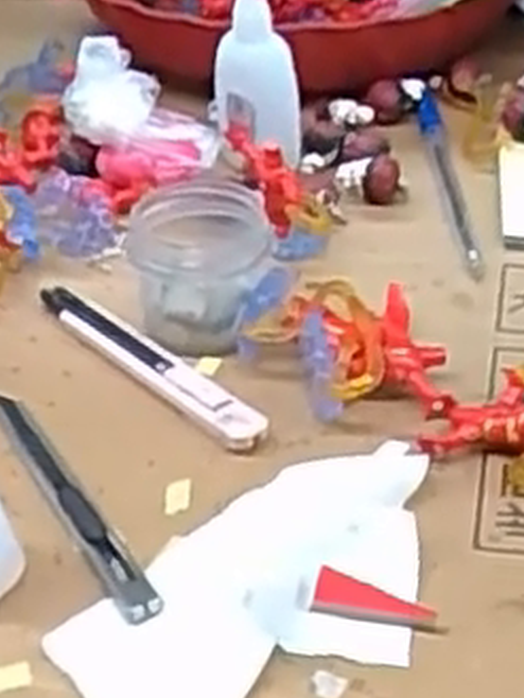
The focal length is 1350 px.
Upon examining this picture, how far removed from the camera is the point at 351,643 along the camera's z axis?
39.1 cm

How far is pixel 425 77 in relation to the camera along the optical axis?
2.243 feet

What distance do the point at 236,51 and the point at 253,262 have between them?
147mm

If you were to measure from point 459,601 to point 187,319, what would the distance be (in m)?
0.17

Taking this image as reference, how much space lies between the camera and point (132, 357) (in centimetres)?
51.1

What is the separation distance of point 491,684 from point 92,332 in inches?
8.90

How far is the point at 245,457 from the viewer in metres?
0.47

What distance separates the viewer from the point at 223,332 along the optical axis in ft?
1.68

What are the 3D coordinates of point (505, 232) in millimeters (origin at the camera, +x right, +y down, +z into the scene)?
(104, -50, 582)

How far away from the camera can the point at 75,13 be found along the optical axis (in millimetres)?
801

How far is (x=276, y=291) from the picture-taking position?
500mm

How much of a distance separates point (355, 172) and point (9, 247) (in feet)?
0.52

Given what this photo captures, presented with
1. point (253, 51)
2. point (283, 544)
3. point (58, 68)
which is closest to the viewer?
point (283, 544)

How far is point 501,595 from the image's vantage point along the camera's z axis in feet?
1.32

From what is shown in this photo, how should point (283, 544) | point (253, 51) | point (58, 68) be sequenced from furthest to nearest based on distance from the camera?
point (58, 68) → point (253, 51) → point (283, 544)

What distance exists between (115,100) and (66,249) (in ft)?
0.27

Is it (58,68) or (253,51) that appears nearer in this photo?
(253,51)

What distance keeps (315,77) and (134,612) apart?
36.8 centimetres

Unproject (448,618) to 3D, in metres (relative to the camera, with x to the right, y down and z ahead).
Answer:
(0.055, 0.079, 0.395)

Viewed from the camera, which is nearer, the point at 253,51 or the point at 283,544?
the point at 283,544

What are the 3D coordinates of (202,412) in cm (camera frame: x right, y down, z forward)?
(-2.1, 2.3, 47.6)

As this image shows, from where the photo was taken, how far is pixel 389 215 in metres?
0.61
